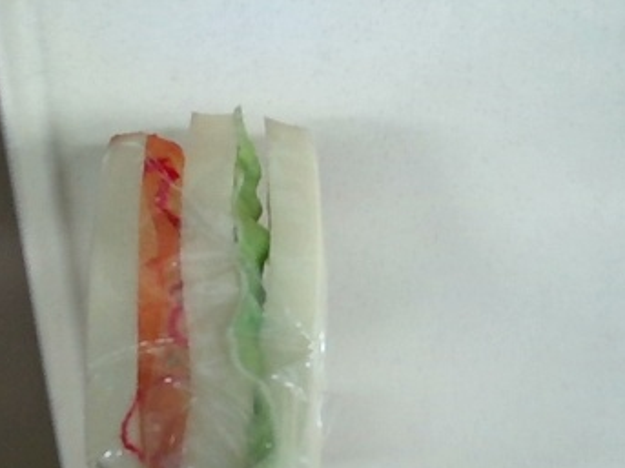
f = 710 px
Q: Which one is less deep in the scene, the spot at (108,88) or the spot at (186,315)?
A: spot at (186,315)
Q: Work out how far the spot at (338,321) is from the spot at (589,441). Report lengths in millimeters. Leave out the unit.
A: 112
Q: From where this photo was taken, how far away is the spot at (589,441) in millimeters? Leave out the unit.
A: 264
